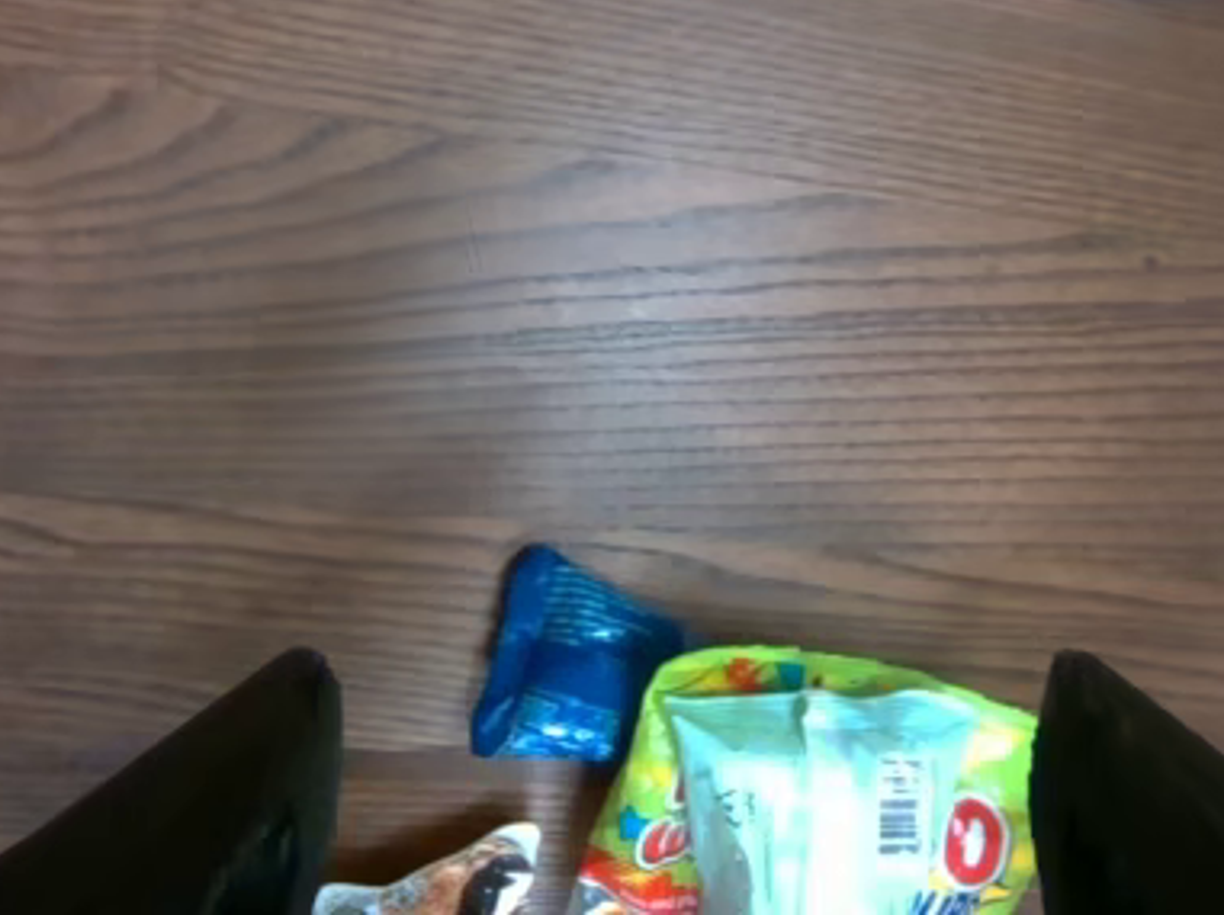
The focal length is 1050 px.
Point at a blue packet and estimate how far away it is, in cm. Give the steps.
Position in the image: (583, 653)
Edge pixels: (512, 756), (612, 587)
Apparent size = sqrt((612 - 512)^2 + (756 - 587)^2) = 196 px
True size: about 5.6 cm
Depth = focal length * true size / apparent size = 1050 * 5.6 / 196 = 30.0 cm
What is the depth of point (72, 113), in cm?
30.5
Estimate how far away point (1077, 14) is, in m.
0.377
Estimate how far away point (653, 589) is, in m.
0.341
